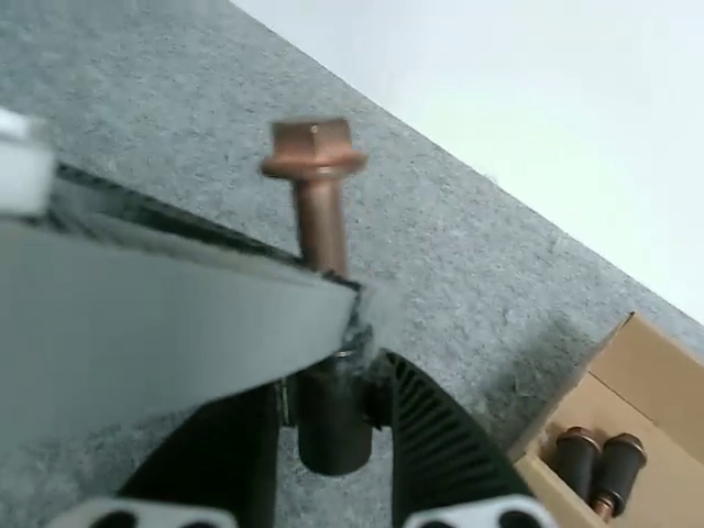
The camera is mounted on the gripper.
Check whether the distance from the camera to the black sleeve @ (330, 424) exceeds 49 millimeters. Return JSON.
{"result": true}
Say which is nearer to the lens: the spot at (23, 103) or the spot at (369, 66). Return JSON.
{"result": "spot at (23, 103)"}
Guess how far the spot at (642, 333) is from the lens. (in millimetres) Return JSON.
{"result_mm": 281}
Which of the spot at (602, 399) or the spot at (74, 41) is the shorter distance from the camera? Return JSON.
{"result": "spot at (602, 399)"}
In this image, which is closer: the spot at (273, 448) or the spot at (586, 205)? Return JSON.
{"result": "spot at (273, 448)"}
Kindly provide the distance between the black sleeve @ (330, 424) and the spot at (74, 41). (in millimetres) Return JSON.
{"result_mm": 415}
